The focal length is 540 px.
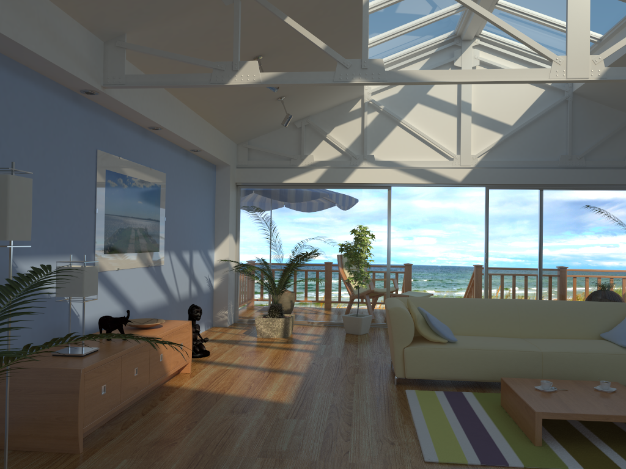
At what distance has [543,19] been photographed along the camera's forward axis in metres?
6.41

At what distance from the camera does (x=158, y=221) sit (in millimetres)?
5354

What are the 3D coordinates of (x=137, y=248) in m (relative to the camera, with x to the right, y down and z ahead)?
(-1.58, 0.12, 4.88)

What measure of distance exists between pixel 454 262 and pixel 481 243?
31.9 inches

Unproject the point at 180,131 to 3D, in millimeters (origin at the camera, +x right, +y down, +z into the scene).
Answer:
(-1320, -1027, 5407)

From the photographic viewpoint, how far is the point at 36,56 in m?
3.09

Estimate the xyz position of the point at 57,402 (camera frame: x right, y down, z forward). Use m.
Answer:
(-1.38, 0.90, 2.92)

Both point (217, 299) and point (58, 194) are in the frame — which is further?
point (217, 299)

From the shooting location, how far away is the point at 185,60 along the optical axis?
3748 millimetres

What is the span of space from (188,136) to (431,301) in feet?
9.78

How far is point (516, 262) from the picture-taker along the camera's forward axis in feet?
24.2

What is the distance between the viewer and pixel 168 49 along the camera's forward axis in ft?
14.0

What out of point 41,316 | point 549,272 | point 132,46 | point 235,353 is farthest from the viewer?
point 549,272

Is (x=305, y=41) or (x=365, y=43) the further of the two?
(x=305, y=41)

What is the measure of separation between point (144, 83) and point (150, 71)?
807 millimetres

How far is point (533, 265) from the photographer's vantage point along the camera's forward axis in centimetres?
734

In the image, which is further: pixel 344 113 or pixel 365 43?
pixel 344 113

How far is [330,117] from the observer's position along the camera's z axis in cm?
767

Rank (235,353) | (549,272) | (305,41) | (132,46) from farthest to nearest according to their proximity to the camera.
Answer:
1. (549,272)
2. (235,353)
3. (305,41)
4. (132,46)

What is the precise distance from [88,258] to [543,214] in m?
5.84

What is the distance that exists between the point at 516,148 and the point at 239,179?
3849mm

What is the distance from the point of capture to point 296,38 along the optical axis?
493 centimetres

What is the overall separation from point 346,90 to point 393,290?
10.9 ft
